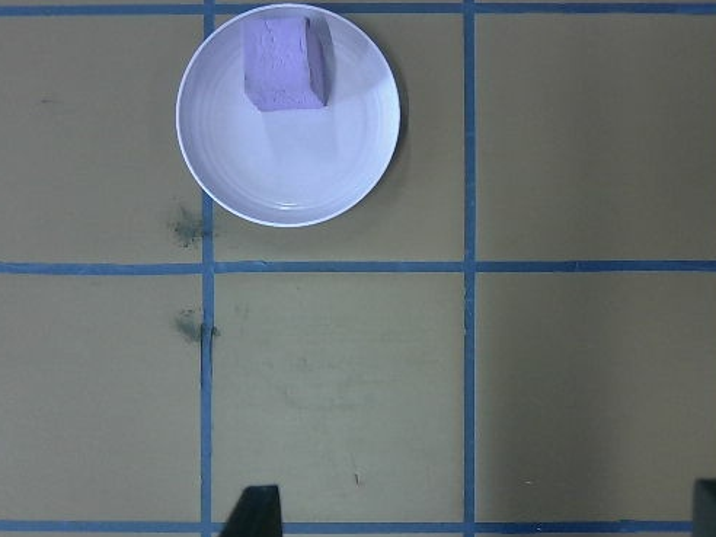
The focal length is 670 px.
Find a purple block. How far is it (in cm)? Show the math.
Position in the image: (284, 64)
Opposite edges: (281, 18), (285, 108)
Apparent span = √((285 − 281)² + (108 − 18)²) = 90 px
Physical span ≈ 7.4 cm
Depth = focal length × physical span ÷ apparent span = 670 × 7.4 ÷ 90 = 55.1 cm
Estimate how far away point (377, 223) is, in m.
0.62
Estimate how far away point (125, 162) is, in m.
0.62
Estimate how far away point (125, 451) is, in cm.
61.7
